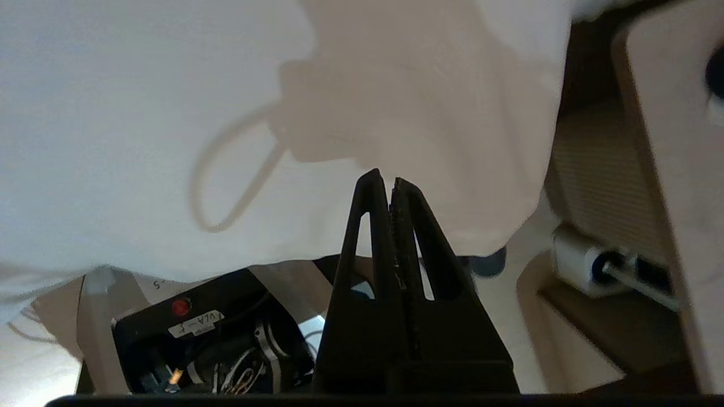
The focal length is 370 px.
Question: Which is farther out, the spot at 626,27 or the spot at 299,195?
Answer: The spot at 626,27

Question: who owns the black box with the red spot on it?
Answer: i can't tell who owns it from a photo.

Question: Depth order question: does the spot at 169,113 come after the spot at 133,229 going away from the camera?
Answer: No

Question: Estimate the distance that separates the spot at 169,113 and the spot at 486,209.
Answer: 20.5 cm

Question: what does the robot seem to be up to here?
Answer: it looks like the gripper is reaching toward a white cloth, maybe to grab or move it.

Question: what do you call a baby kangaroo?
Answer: a baby kangaroo is called a joey.

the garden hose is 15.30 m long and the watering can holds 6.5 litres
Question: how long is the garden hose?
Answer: the garden hose is 15.30 m long.

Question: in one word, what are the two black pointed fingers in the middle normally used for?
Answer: gripping

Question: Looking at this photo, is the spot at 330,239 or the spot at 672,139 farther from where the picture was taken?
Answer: The spot at 672,139

